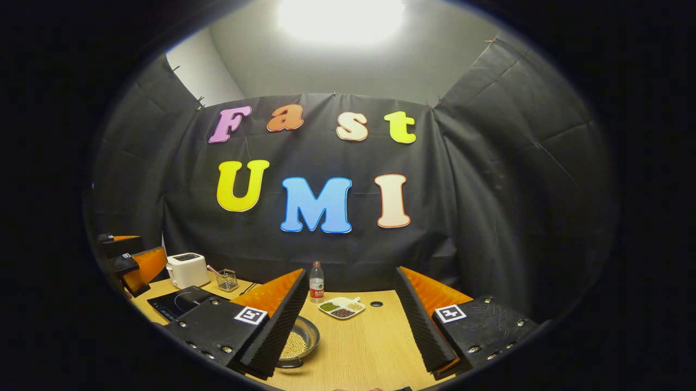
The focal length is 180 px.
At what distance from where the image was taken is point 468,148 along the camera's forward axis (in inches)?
26.41

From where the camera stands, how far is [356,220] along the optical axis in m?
0.818

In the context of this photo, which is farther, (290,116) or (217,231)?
(290,116)

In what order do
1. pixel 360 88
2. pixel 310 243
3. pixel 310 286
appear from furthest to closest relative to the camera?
1. pixel 360 88
2. pixel 310 243
3. pixel 310 286

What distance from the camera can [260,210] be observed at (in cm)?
80.5

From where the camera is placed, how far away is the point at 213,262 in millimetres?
710

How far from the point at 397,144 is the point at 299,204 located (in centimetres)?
64.4

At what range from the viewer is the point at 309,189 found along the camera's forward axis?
0.842 m

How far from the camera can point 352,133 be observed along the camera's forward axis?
0.924 metres

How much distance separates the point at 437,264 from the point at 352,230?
18.54 inches

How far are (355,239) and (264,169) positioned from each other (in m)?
0.633

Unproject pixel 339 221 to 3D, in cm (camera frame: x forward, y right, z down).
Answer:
(81.5, -4.8, 11.6)

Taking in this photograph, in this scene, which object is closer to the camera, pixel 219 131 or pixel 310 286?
pixel 310 286

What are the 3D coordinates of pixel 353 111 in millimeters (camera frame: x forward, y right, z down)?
(969, 28, -630)

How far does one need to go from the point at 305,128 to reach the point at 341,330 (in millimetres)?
1107

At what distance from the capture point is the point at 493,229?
51.5 cm

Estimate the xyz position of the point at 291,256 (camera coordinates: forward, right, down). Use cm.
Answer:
(77.2, -27.8, 31.0)

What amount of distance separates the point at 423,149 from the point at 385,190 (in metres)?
0.371

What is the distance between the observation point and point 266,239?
781 millimetres

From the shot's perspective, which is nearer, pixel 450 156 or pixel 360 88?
pixel 450 156

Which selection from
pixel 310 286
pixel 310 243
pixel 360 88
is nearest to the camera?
pixel 310 286

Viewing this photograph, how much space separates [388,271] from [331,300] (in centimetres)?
31.4

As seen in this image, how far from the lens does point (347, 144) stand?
2.967 ft
